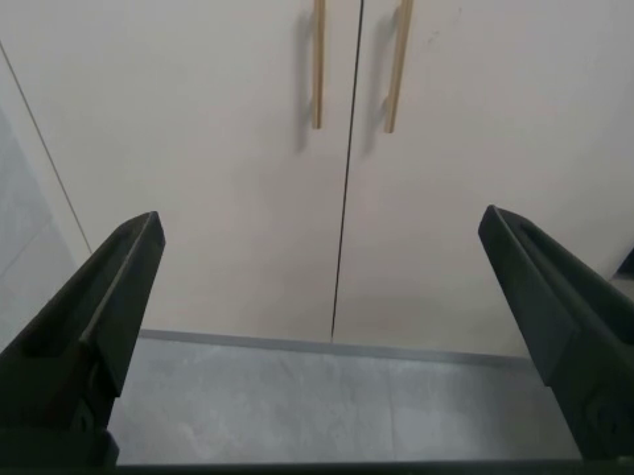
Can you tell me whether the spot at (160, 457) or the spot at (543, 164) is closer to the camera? spot at (543, 164)
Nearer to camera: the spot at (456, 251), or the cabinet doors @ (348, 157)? cabinet doors @ (348, 157)
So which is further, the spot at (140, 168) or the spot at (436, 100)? spot at (140, 168)
